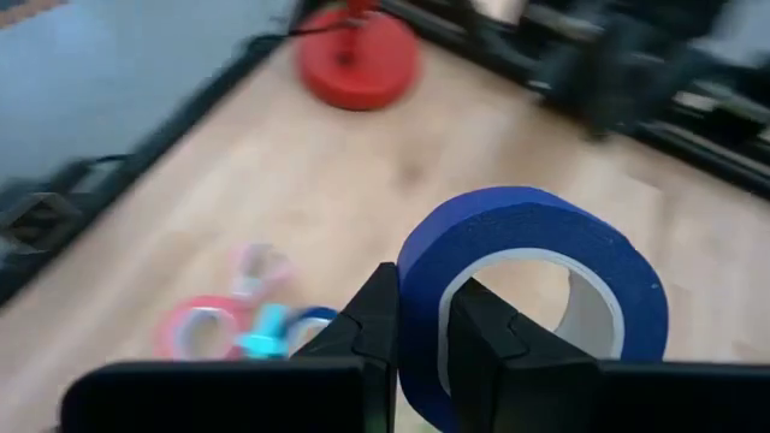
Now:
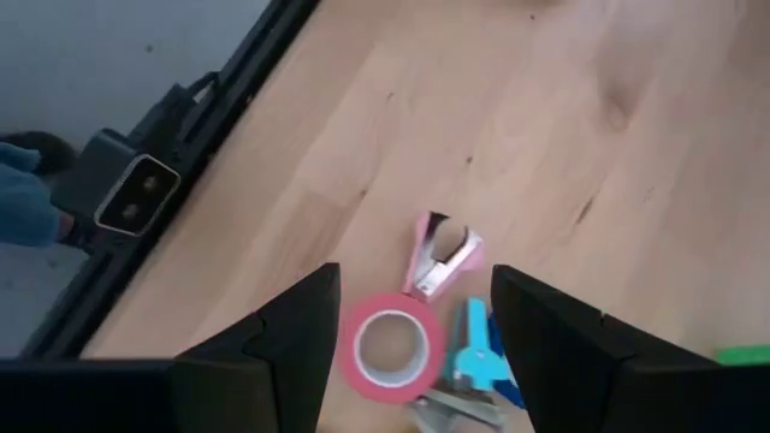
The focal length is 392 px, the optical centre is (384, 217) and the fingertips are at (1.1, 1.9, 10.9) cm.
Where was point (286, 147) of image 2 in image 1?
[159, 204]
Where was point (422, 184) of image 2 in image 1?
[257, 228]
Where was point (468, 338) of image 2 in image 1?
[253, 328]
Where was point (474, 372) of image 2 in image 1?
[251, 347]
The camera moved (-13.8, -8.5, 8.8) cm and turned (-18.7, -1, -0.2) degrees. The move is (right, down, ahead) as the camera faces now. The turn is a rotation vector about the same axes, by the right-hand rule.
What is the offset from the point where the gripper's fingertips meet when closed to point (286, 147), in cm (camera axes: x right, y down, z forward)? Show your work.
In image 1: (159, 204)
Lens distortion: small
Without the rotation = (159, 204) rotated by (18.7, 1, 0.2) degrees = (154, 70)
Shift in x = 154 − 286 = -132 px
Pixels from centre = 154 − 384 = -230 px
Depth = (focal length × move right − pixels from centre × move ahead) ÷ shift = (392 × (-13.8) − (-230) × 8.8) ÷ (-132) = (-5409.6 − (-2024)) ÷ (-132) = -3385.6 ÷ (-132) = 25.6 cm
Right of the camera = (x − centre x) × depth ÷ focal length = (286 − 384) × 25.6 ÷ 392 = -6.4 cm
Down from the camera = (y − centre y) × depth ÷ focal length = (147 − 217) × 25.6 ÷ 392 = -4.6 cm
From the fingertips = (right, down, depth) − fingertips = (-6.4, -4.6, 25.6) − (1.1, 1.9, 10.9) = (-7.5, -6.5, 14.7) cm
If I closed now, would that point be between the fingertips? no
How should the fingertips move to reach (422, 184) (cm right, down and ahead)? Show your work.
In image 1: (257, 228)
Lens distortion: small
Without the rotation = (257, 228) rotated by (18.7, 1, 0.2) degrees = (259, 96)
Shift in x = 259 − 422 = -163 px
Pixels from centre = 259 − 384 = -125 px
Depth = (focal length × move right − pixels from centre × move ahead) ÷ shift = (392 × (-13.8) − (-125) × 8.8) ÷ (-163) = (-5409.6 − (-1100)) ÷ (-163) = -4309.6 ÷ (-163) = 26.4 cm
Right of the camera = (x − centre x) × depth ÷ focal length = (422 − 384) × 26.4 ÷ 392 = 2.6 cm
Down from the camera = (y − centre y) × depth ÷ focal length = (184 − 217) × 26.4 ÷ 392 = -2.2 cm
From the fingertips = (right, down, depth) − fingertips = (2.6, -2.2, 26.4) − (1.1, 1.9, 10.9) = (1.5, -4.1, 15.5) cm
If I closed now, would that point be between the fingertips? no
